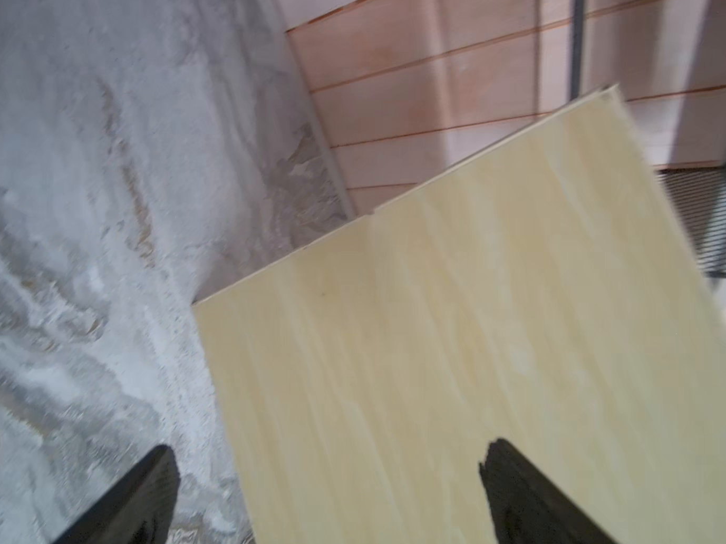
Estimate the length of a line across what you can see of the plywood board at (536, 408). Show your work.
Real size ≈ 27.8 cm
Edges: (257, 539), (722, 323)
Size in pixels = sqrt((722 - 257)^2 + (539 - 323)^2) = 513 px
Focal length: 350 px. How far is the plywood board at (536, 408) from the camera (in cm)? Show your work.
Depth = focal length * real size / size in pixels = 350 * 27.8 / 513 = 19.0 cm
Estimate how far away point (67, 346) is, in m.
0.23
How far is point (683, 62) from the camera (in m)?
0.27
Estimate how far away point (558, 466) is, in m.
0.17
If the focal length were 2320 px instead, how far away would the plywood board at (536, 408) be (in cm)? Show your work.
Depth = focal length * real size / size in pixels = 2320 * 27.8 / 513 = 125.7 cm
